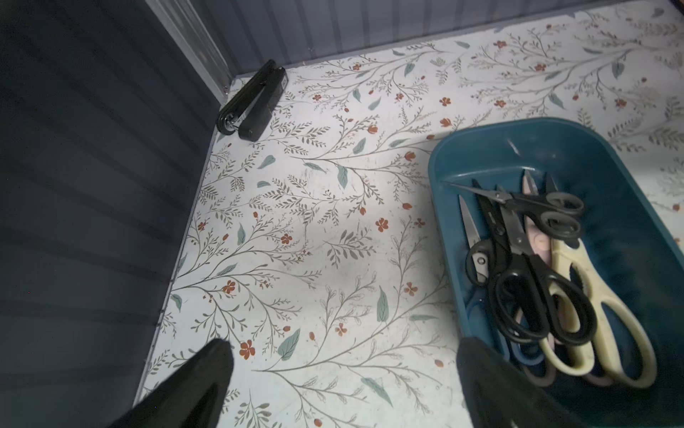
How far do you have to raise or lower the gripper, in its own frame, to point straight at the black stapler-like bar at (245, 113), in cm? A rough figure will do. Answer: 4 centimeters up
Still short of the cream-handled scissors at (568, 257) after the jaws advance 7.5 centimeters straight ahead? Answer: Yes
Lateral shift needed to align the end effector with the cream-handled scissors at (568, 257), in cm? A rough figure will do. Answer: 22 centimeters right
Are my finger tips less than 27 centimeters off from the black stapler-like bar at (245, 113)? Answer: No
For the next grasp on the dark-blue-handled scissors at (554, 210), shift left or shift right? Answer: Right
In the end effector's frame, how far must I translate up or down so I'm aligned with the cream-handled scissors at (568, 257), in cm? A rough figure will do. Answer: 5 centimeters down
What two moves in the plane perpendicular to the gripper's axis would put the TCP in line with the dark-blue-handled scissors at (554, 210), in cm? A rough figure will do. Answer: 22 centimeters right, 2 centimeters down
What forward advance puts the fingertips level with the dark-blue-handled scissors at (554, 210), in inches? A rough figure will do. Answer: 6 inches
